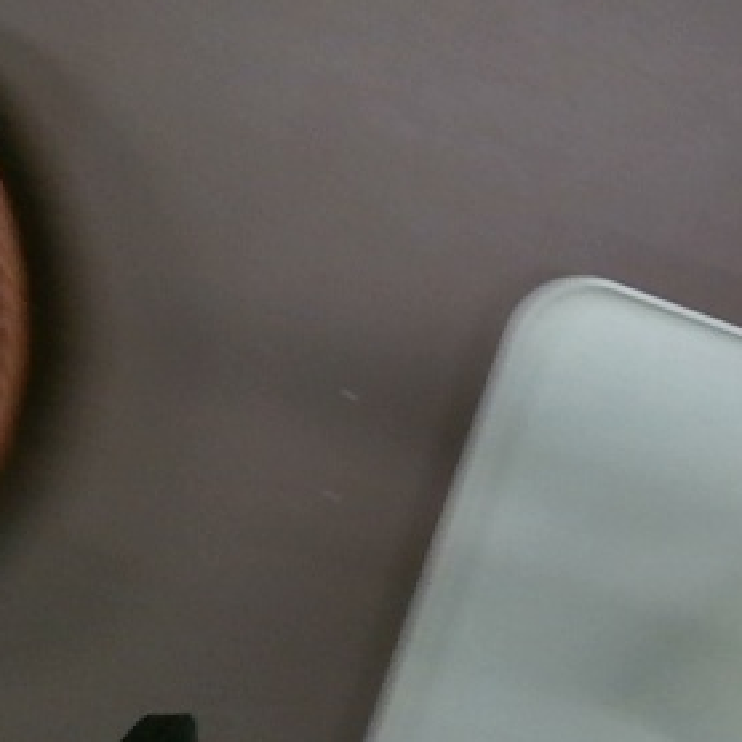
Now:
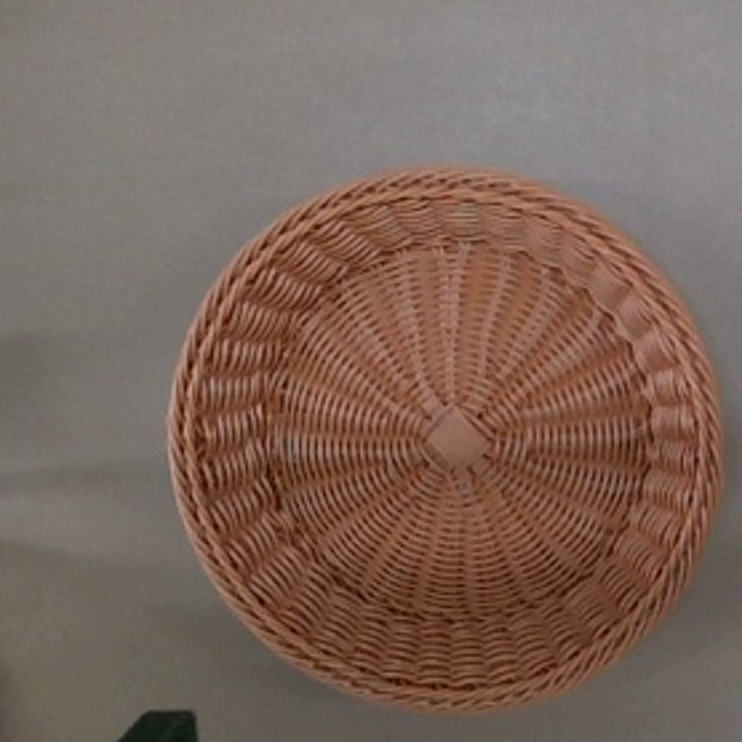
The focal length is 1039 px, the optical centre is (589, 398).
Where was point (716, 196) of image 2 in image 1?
[168, 117]
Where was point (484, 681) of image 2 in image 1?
out of view
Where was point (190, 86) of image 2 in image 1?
out of view
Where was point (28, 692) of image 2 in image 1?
out of view
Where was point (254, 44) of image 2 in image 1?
out of view
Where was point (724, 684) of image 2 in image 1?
out of view
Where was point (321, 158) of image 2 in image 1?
out of view
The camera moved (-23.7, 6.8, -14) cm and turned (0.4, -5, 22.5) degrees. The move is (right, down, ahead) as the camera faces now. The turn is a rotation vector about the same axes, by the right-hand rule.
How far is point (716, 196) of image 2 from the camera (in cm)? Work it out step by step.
Same point in image 1: (168, 117)
Lens distortion: small
With the camera's turn undone = (168, 117) rotated by (-0.4, 5, -22.5) degrees = (198, 293)
Shift in x = 198 − 716 = -518 px
Pixels from centre = 198 − 589 = -391 px
Depth = (focal length × move right − pixels from centre × move ahead) / shift = (1039 × (-23.7) − (-391) × (-14)) / (-518) = (-24624.3 − 5474) / (-518) = -30098.3 / (-518) = 58.1 cm
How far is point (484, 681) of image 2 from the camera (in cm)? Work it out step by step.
Same point in image 1: out of view, so can't triangulate
Estimated depth ≈ 57.0 cm
